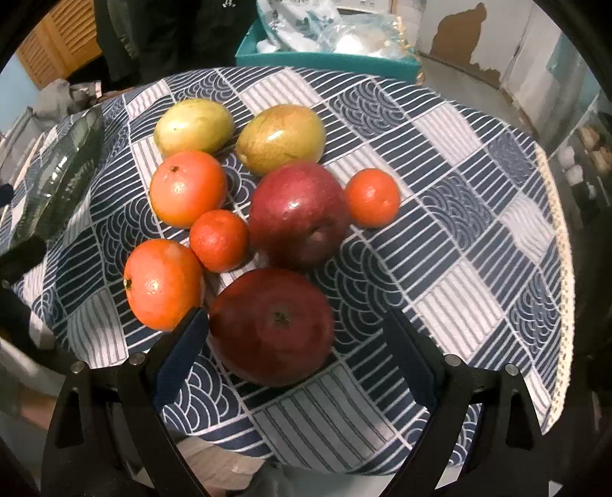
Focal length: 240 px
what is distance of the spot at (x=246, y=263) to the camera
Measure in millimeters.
It's roughly 179 millimeters from the lens.
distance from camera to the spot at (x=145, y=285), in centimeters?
Around 12.0 centimeters.
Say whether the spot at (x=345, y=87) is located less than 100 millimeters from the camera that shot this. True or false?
False
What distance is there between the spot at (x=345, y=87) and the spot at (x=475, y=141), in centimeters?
I'd say 17.4 centimeters.
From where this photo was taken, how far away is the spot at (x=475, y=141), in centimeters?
20.7 centimeters from the camera.
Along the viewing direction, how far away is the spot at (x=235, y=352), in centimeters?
The depth is 11.0 centimeters.
